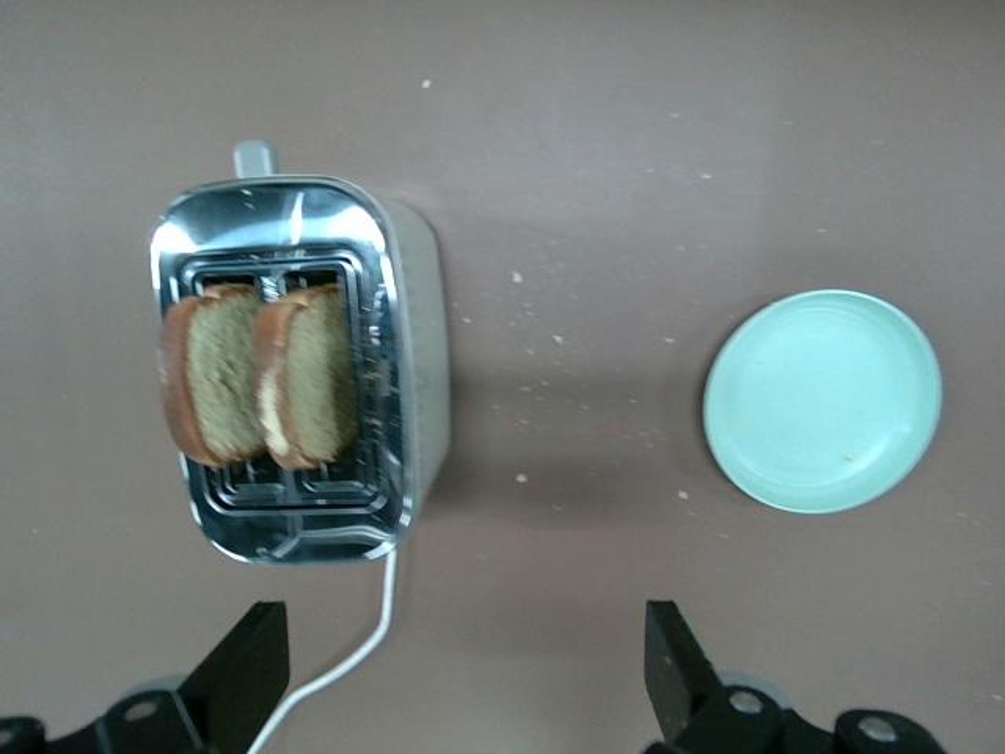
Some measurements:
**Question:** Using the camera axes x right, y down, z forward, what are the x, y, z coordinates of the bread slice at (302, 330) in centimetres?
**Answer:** -11.7, -3.0, 34.5

